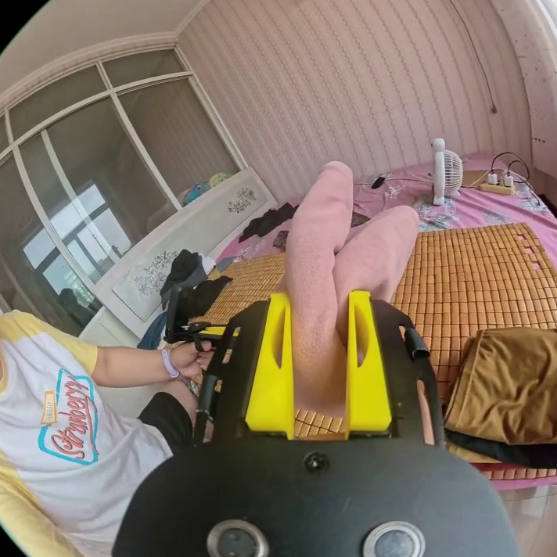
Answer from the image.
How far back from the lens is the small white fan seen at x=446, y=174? 0.897 m
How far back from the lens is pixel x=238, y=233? 2.450 m
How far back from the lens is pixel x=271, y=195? 2.839 m
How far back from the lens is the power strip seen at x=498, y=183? 0.793 m
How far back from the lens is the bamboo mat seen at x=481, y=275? 0.555 m
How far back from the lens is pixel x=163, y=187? 1.984 m
